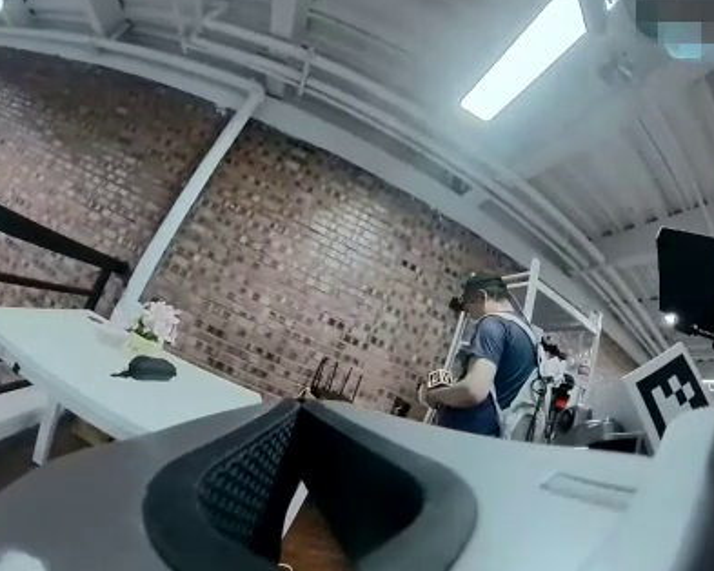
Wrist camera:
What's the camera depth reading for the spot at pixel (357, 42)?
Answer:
1.55 m
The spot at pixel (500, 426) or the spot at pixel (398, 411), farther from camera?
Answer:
the spot at pixel (398, 411)
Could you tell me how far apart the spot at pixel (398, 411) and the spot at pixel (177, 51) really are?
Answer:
3.28 m
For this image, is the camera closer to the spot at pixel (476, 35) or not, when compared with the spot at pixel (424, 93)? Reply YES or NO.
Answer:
YES
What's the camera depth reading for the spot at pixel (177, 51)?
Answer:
1.62 m
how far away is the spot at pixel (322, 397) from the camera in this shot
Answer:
1.45 m
